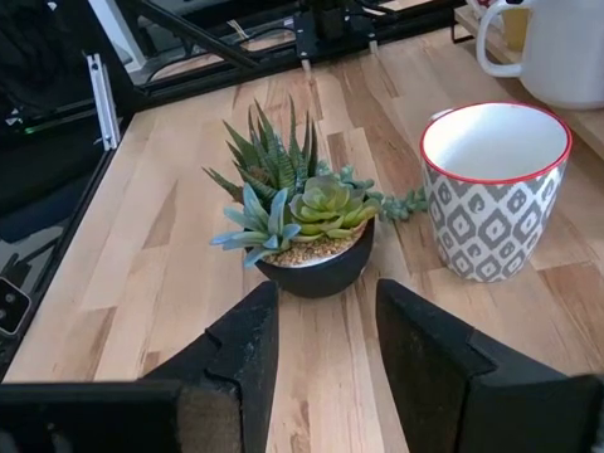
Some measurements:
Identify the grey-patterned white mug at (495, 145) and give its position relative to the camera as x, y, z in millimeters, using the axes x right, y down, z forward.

(141, -57, 282)

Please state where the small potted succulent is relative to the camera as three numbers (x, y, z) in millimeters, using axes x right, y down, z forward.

(9, -6, 282)

